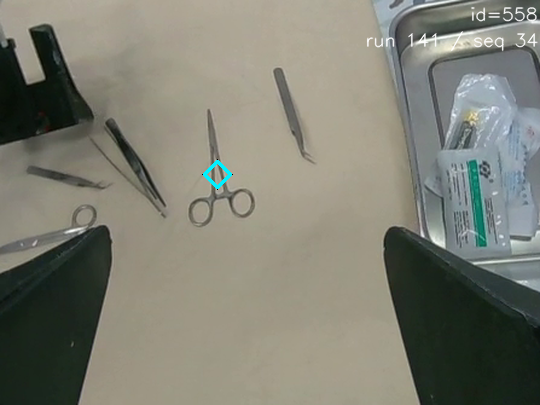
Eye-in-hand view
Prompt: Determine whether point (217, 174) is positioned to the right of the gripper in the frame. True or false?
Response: False.

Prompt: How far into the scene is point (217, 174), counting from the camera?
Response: About 474 millimetres.

